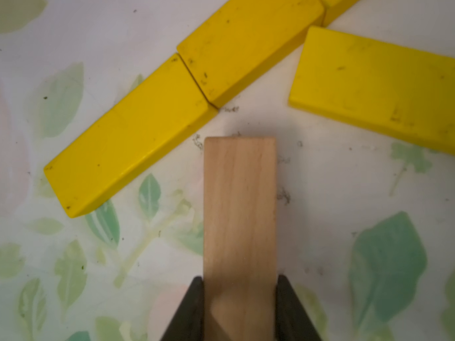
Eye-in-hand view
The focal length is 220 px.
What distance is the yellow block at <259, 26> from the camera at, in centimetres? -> I'd say 10cm.
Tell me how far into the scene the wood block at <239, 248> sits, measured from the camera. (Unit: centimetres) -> The camera is 9cm from the wood block at <239, 248>.
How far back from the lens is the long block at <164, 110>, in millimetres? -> Around 107mm.
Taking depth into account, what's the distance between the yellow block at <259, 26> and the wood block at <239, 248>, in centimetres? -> approx 9cm
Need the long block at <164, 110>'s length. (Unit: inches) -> 4in.
